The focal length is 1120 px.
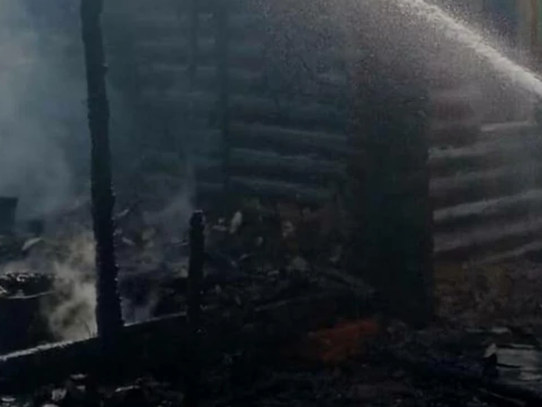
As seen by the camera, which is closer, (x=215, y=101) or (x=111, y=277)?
(x=111, y=277)

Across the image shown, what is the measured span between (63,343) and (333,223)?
3.26 m

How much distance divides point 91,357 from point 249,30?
445cm

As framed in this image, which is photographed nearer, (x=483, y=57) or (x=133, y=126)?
(x=483, y=57)

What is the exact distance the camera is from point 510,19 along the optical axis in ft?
33.1

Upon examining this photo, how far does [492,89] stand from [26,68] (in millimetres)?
6091

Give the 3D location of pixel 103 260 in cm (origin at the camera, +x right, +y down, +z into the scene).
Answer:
(-98, 34, 673)

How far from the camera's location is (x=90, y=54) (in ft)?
21.8

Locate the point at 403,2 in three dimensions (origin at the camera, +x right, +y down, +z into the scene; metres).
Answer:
(1.06, -1.59, 8.87)

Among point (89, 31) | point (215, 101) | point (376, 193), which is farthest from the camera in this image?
point (215, 101)

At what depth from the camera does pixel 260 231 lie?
9922 mm

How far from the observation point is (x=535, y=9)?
34.0 feet

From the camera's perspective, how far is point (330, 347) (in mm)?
8112

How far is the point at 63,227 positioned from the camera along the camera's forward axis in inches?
432

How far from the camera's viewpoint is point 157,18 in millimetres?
11610

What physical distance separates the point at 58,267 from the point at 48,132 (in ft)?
13.4

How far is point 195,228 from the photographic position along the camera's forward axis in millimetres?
6187

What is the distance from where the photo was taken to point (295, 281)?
8530 millimetres

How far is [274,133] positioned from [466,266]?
6.95 feet

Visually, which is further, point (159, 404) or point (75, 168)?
point (75, 168)

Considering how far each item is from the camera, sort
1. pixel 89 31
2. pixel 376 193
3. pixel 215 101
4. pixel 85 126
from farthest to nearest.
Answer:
pixel 85 126
pixel 215 101
pixel 376 193
pixel 89 31

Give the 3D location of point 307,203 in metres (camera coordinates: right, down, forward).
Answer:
(0.32, 0.00, 9.81)

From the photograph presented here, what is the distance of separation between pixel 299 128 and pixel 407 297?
1.99 metres
